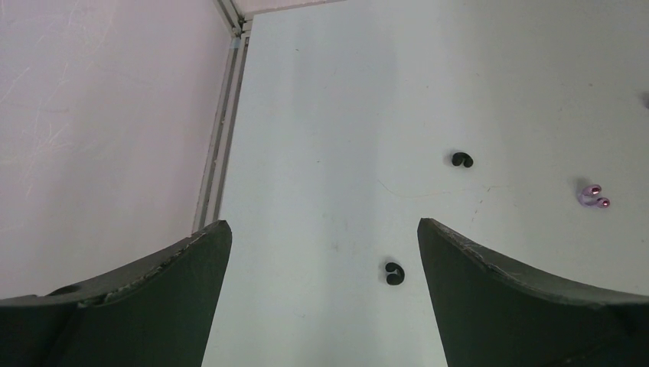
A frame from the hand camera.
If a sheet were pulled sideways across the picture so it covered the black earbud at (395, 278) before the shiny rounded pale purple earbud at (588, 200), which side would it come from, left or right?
left

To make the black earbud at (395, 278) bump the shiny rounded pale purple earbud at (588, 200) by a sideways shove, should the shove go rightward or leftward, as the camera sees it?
rightward

